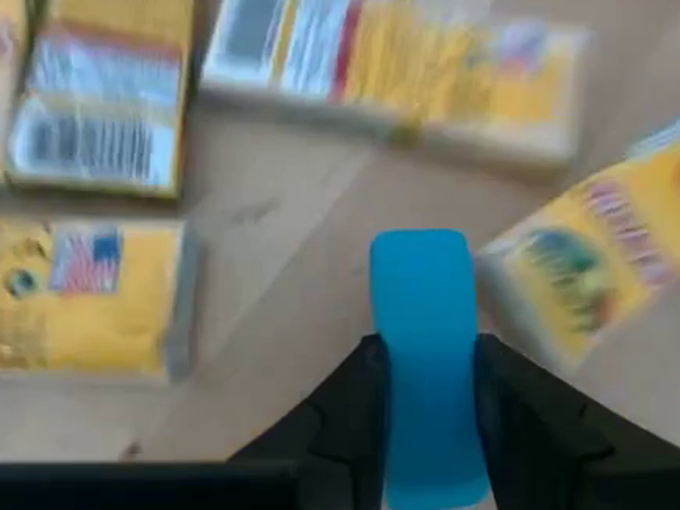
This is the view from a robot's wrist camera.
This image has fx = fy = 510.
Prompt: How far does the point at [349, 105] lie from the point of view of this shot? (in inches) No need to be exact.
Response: 5 in

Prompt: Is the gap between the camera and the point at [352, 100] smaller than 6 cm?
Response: No

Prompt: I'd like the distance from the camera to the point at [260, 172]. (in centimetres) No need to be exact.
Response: 13 cm

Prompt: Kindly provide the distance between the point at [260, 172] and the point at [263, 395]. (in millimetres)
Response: 53 mm

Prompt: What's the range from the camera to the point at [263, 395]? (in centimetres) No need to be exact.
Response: 12 cm

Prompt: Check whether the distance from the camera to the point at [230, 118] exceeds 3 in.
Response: Yes

